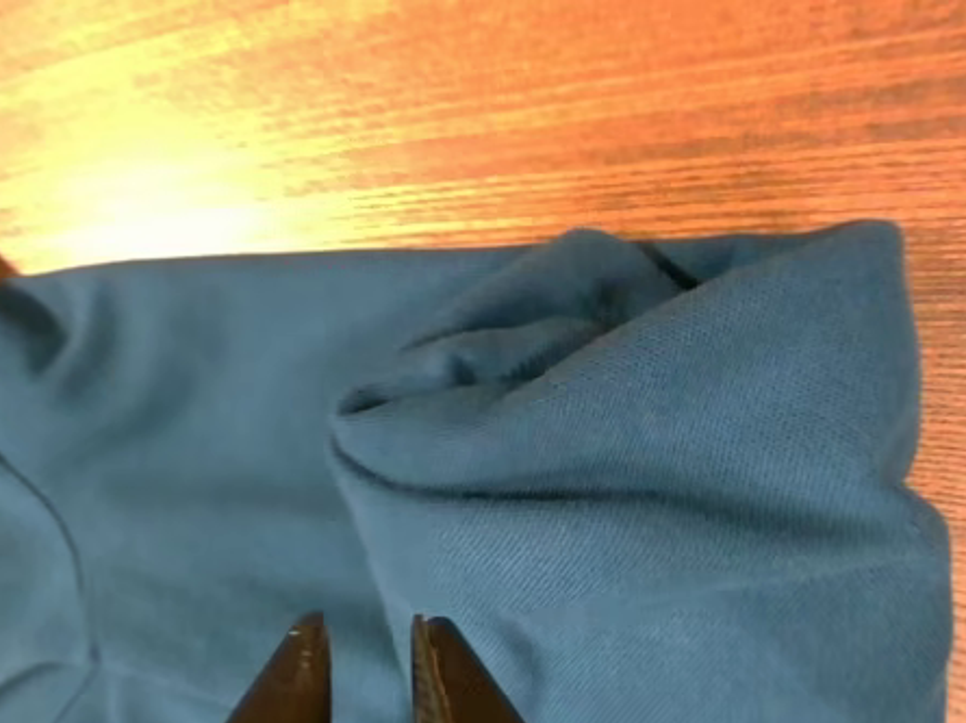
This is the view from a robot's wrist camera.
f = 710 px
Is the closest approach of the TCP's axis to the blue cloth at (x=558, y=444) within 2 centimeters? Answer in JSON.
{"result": false}

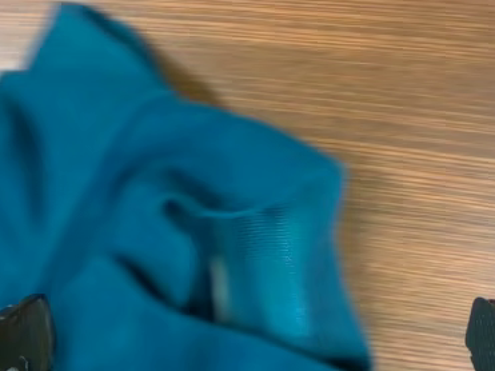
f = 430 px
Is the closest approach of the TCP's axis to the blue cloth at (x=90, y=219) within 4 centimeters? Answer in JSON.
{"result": false}

